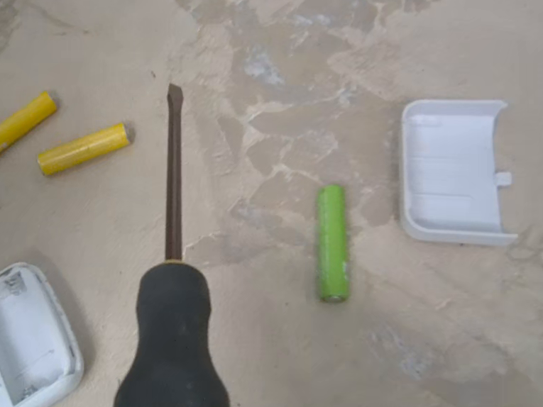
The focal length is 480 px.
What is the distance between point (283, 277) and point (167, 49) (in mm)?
125

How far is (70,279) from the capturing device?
0.625 feet

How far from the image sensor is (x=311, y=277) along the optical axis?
0.194m

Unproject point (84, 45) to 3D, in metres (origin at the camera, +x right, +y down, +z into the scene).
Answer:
(-0.099, -0.078, 0.247)

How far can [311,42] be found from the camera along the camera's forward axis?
0.245m

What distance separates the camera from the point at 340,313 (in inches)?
7.41

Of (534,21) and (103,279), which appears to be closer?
(103,279)

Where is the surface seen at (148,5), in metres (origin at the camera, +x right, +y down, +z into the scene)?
(-0.067, -0.098, 0.258)

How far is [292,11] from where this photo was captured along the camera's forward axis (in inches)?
9.99

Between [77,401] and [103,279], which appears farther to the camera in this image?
[103,279]

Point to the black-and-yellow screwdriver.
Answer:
(172, 366)

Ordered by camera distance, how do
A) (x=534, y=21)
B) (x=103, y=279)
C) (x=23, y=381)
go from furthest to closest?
(x=534, y=21) > (x=103, y=279) > (x=23, y=381)

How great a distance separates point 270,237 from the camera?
20.1 cm

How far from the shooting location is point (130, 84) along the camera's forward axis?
235 mm

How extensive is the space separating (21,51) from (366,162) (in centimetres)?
18.5

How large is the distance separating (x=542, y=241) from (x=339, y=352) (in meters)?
0.085

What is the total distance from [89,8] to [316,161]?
0.491ft

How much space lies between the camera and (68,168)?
214 mm
